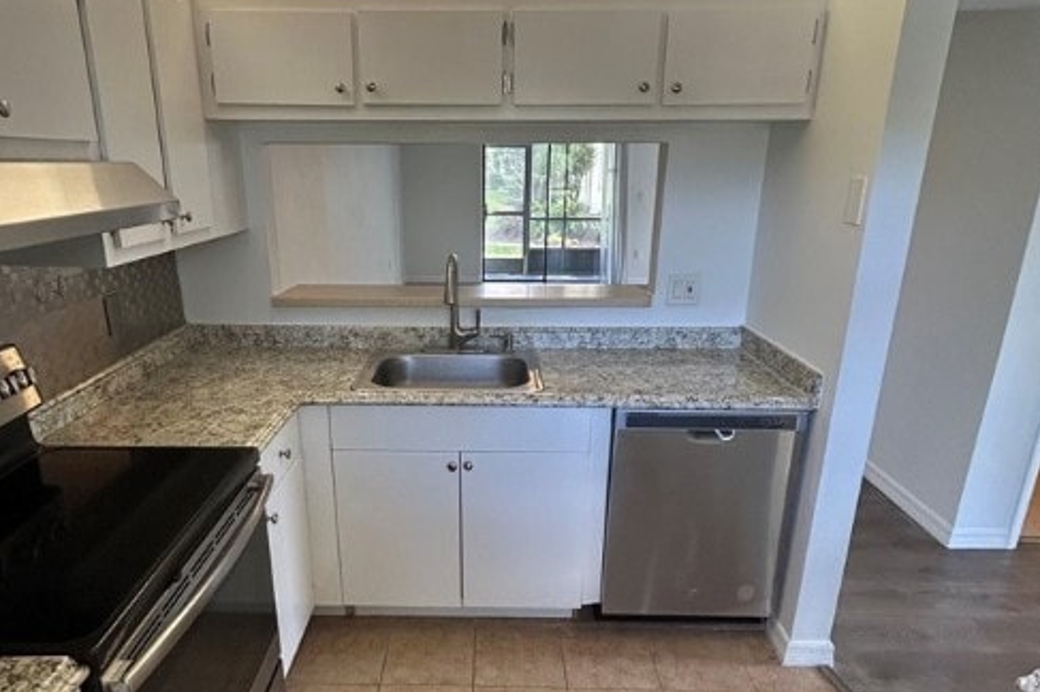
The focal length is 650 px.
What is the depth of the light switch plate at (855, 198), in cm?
187.1
